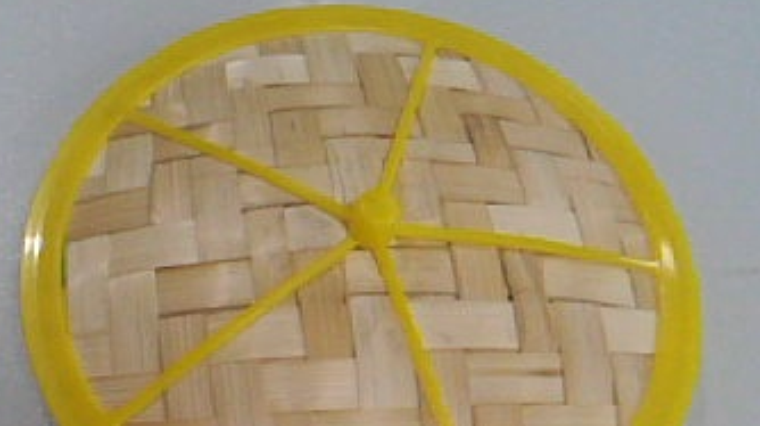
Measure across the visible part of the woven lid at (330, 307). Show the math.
Real size ~ 21.8 cm
Edge pixels: (42, 384), (674, 217)
Apparent size = sqrt((674 - 42)**2 + (384 - 217)**2) = 654 px
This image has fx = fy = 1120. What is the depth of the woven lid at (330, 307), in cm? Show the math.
Depth = focal length * real size / apparent size = 1120 * 21.8 / 654 = 37.3 cm
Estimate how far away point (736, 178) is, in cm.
41.7
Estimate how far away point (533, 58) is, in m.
0.412
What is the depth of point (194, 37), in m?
0.407
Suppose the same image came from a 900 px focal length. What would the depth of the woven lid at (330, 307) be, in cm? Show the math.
Depth = focal length * real size / apparent size = 900 * 21.8 / 654 = 30.0 cm
